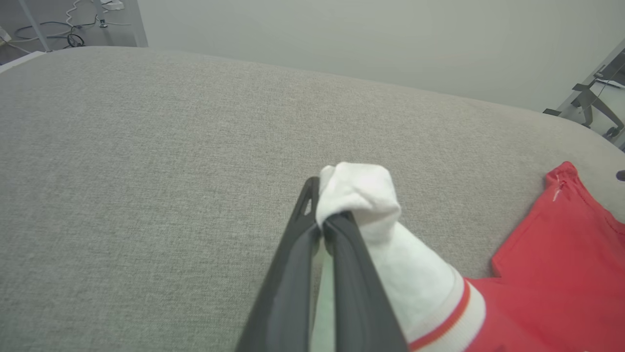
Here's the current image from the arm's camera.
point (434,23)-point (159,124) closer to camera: point (159,124)
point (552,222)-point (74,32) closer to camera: point (552,222)
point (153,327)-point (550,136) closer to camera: point (153,327)
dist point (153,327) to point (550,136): 56.1 cm
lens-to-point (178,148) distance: 20.5 cm
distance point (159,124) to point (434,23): 59.9 cm
